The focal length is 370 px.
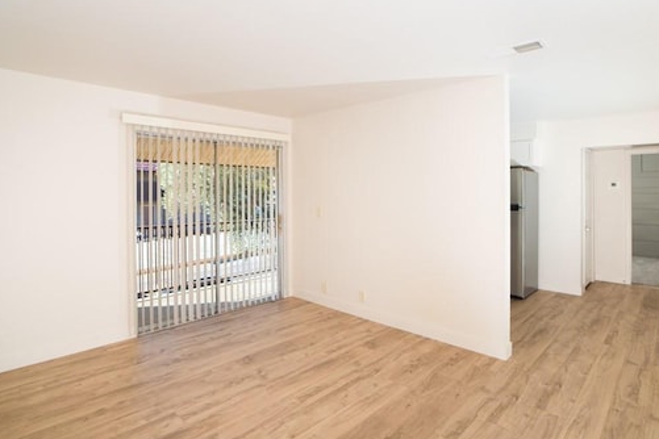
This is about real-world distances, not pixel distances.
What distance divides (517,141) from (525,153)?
0.23m

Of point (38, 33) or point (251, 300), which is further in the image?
point (251, 300)

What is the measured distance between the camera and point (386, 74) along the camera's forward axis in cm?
328

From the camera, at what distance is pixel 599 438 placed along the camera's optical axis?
2.35 m

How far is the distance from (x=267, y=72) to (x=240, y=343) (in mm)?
2669

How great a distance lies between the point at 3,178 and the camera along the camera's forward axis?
3147 millimetres

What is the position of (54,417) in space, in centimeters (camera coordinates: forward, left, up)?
(258, 190, -136)

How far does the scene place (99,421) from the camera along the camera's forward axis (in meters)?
2.53

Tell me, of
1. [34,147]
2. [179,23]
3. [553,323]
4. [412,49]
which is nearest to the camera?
[179,23]

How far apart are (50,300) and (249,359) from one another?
6.35ft

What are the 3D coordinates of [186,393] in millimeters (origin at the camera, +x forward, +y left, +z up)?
(2872, 1100, -1331)

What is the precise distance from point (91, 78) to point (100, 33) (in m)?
1.18

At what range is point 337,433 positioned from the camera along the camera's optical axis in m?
2.42

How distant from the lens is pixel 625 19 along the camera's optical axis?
219 centimetres

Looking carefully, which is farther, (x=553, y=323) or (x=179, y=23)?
(x=553, y=323)

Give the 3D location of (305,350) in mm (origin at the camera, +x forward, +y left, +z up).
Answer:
(3643, 232, -1270)

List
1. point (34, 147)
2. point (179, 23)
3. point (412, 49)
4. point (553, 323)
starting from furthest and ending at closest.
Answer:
point (553, 323)
point (34, 147)
point (412, 49)
point (179, 23)

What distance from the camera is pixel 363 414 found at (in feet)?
8.58

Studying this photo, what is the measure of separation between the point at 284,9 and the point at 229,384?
2.77 metres

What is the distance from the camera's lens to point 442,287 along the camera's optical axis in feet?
12.6

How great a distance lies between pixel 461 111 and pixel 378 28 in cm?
159

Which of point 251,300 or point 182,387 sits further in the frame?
point 251,300

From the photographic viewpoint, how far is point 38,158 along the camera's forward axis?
330cm
